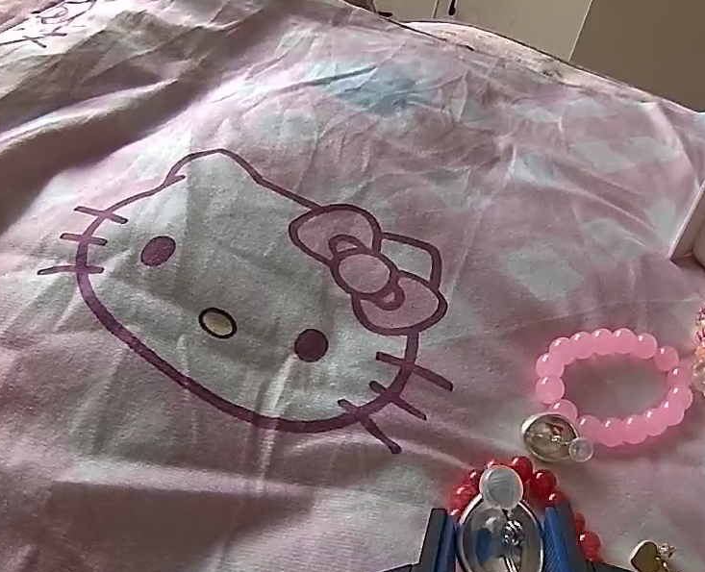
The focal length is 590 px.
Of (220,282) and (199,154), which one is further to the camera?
(199,154)

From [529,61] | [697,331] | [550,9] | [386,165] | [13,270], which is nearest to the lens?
[13,270]

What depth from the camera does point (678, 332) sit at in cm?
26.5

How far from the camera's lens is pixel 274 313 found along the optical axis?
0.748 feet

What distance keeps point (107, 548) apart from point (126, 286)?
9.9 centimetres

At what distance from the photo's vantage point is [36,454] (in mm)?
160

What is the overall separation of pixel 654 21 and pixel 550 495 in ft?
3.223

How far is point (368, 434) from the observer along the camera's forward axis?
19.8 centimetres

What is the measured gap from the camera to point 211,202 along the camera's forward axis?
258mm

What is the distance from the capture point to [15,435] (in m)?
0.164

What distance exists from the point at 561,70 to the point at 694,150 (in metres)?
0.175

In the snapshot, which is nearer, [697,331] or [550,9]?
[697,331]

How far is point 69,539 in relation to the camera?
147 millimetres

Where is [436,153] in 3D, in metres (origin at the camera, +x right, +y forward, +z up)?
(0.046, 0.339, 0.078)

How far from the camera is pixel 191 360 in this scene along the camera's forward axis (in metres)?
0.203

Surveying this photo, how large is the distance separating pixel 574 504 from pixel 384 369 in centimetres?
8.7

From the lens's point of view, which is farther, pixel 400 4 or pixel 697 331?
pixel 400 4

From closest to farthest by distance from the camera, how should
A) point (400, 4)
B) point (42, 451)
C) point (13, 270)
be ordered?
point (42, 451) → point (13, 270) → point (400, 4)

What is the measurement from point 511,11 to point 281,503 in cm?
136.9

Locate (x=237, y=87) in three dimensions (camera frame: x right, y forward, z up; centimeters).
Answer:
(-7.8, 36.3, 12.8)

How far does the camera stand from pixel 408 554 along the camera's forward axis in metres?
0.166

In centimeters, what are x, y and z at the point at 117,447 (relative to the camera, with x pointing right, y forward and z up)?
(-7.6, 17.2, -4.7)

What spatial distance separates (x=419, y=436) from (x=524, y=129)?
0.891ft
